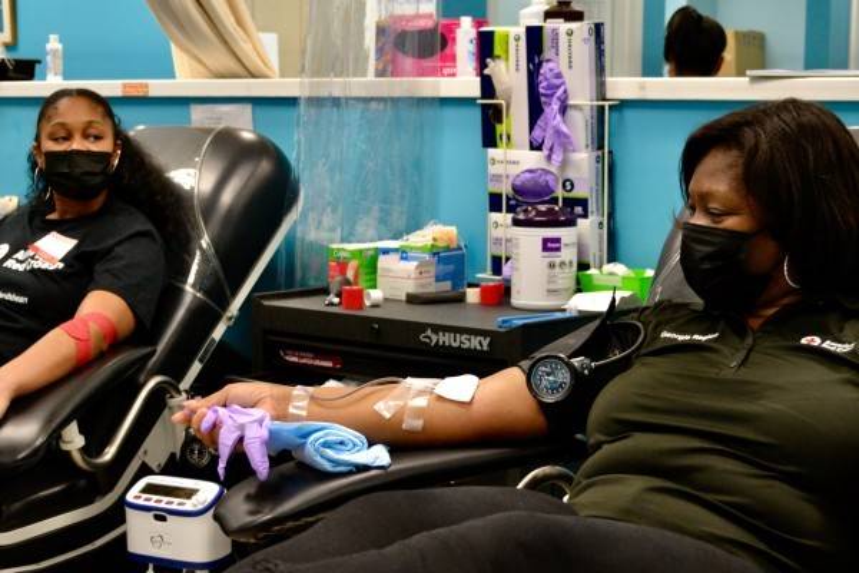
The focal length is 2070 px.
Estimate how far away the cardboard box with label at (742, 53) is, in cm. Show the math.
Endpoints: (723, 54), (765, 54)
Actual size ≈ 21.2 cm
Size in the image = 765 − 723 = 42 px
Distance = focal length × actual size / size in the image = 2070 × 21.2 / 42 = 1044.9 cm
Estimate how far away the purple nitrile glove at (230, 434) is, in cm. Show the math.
Endpoints: (222, 406), (222, 480)
Actual size ≈ 10.7 cm
Size in the image = 480 − 406 = 74 px
Distance = focal length × actual size / size in the image = 2070 × 10.7 / 74 = 299.3 cm
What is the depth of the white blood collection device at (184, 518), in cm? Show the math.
Endpoints: (125, 539), (231, 539)
Actual size ≈ 18.1 cm
Size in the image = 231 − 125 = 106 px
Distance = focal length × actual size / size in the image = 2070 × 18.1 / 106 = 353.5 cm
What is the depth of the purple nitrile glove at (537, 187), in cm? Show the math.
Endpoints: (510, 185), (558, 185)
Actual size ≈ 9.8 cm
Size in the image = 558 − 510 = 48 px
Distance = focal length × actual size / size in the image = 2070 × 9.8 / 48 = 422.6 cm
